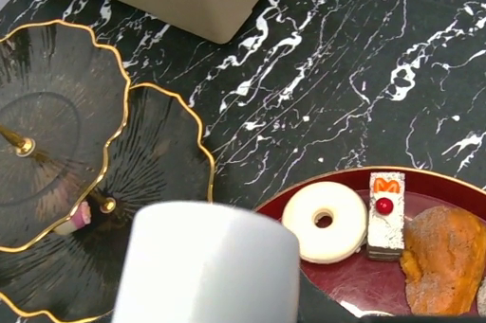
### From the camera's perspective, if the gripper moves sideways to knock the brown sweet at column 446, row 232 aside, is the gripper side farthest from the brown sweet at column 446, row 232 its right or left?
left

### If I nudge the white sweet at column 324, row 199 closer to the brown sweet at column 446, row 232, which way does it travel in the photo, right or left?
right

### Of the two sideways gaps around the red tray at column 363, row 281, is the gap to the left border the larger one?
yes

